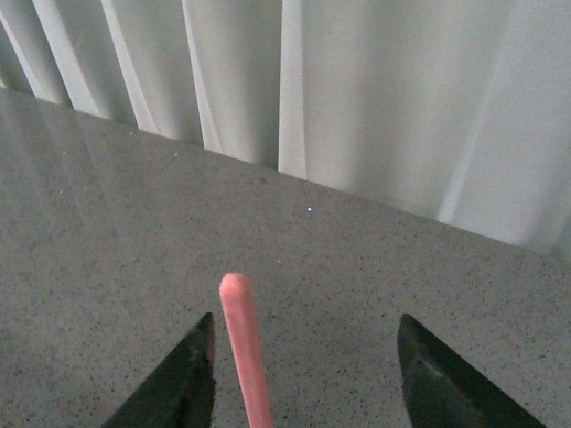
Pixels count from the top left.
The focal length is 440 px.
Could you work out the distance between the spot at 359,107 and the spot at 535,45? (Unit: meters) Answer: ~0.168 m.
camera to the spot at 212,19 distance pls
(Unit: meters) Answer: ~0.470 m.
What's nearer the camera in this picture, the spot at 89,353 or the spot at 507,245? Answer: The spot at 89,353.
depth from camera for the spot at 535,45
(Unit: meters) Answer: ~0.339 m.
